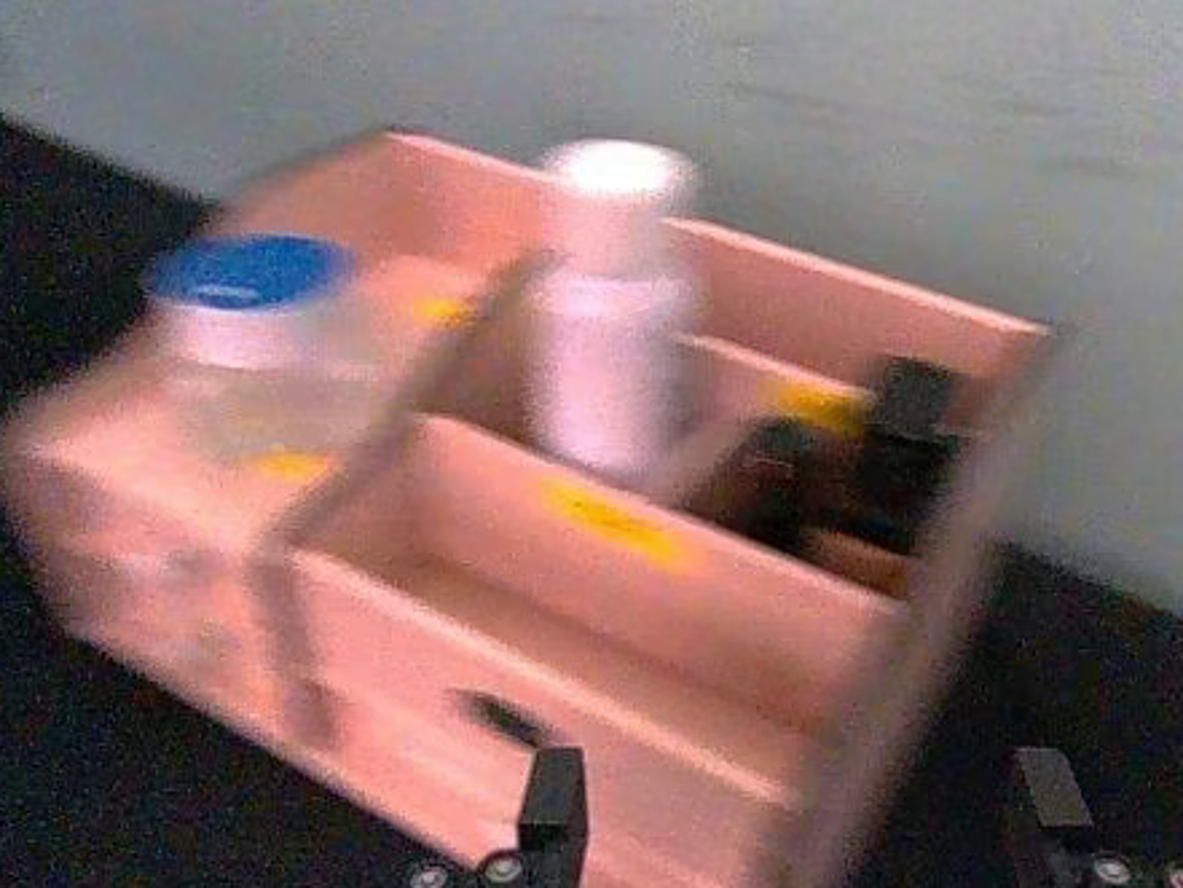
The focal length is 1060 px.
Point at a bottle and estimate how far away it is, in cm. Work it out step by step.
Pixel: (615, 304)
Edge pixels: (605, 477), (625, 143)
Apparent span = √((625 - 605)² + (477 - 143)²) = 335 px
True span ≈ 9.9 cm
Distance = focal length · true span / apparent span = 1060 · 9.9 / 335 = 31.3 cm
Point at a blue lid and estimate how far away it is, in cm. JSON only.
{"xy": [240, 272], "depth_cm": 31.5}
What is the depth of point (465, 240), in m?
0.440
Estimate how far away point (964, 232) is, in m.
0.418
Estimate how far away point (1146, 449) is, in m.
0.423
